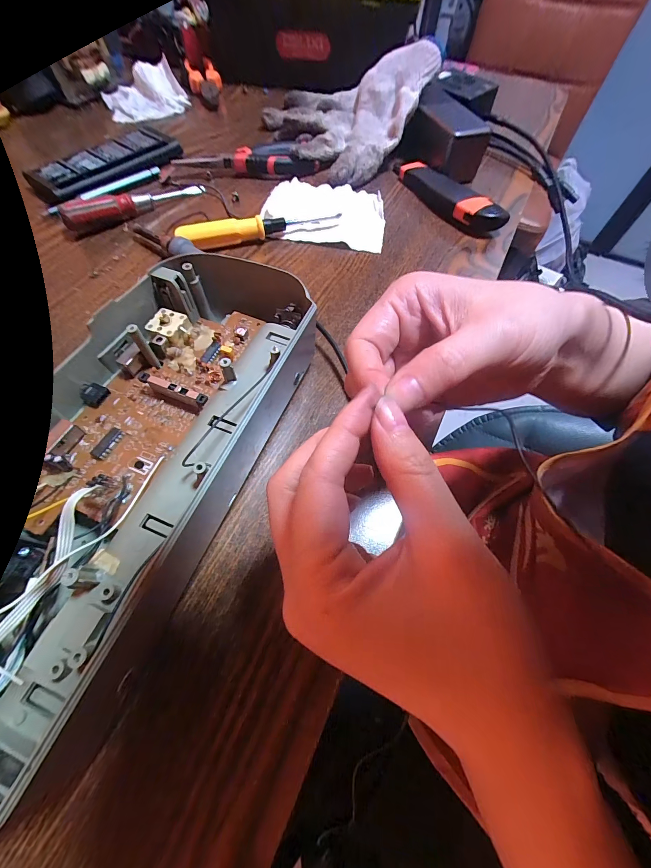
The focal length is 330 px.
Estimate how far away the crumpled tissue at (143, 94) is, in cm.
45.9
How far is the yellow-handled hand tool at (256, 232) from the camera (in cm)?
31.5
